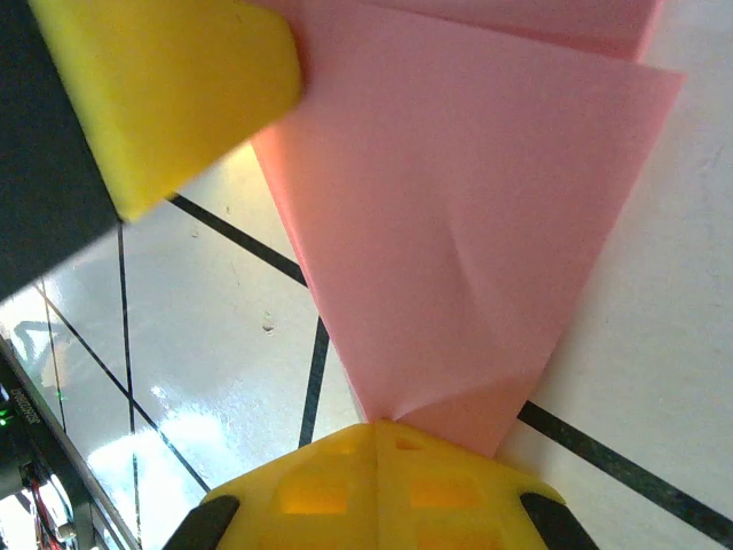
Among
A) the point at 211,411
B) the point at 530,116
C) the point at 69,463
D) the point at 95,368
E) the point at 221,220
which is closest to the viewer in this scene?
the point at 530,116

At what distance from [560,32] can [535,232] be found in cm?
2.5

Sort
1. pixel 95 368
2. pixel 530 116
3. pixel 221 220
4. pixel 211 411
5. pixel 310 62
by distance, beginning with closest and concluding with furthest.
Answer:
pixel 530 116 < pixel 310 62 < pixel 221 220 < pixel 211 411 < pixel 95 368

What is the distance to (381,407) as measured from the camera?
0.298 ft

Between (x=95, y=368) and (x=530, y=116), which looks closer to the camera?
(x=530, y=116)

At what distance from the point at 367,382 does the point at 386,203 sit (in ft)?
0.121

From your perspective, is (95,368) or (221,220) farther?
(95,368)

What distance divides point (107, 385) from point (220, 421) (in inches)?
3.96

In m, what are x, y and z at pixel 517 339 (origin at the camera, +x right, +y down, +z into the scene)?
(0.023, 0.009, 0.069)

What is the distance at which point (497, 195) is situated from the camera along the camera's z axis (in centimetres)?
6.6

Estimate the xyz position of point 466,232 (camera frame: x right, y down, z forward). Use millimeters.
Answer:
(16, -7, 70)

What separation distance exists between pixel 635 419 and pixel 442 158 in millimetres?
46

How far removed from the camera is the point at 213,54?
66mm

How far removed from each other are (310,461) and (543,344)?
0.041 metres

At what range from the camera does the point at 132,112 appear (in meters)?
0.059

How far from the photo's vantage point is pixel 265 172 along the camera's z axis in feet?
0.321

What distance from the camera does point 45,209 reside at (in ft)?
0.201

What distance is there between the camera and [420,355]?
0.268 ft

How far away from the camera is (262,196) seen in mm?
101

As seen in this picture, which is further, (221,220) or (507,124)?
(221,220)

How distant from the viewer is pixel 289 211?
96mm

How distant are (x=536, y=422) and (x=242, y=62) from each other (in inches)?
2.86

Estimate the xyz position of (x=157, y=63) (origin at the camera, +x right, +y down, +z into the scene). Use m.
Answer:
(-0.028, -0.029, 0.061)
